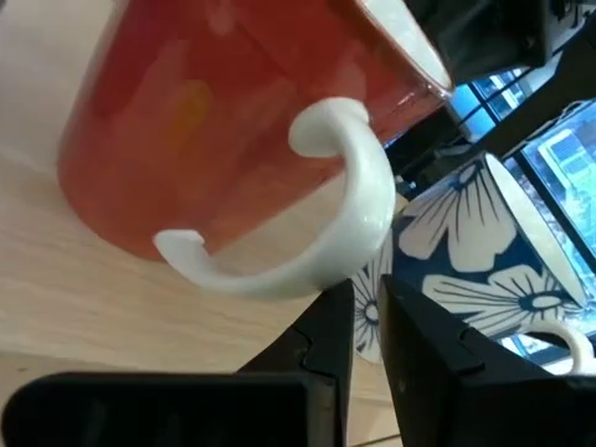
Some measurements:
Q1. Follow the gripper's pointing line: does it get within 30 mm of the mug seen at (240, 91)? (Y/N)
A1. N

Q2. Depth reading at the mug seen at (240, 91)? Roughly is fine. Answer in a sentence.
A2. The distance between the lens and the mug seen at (240, 91) is 93 mm.

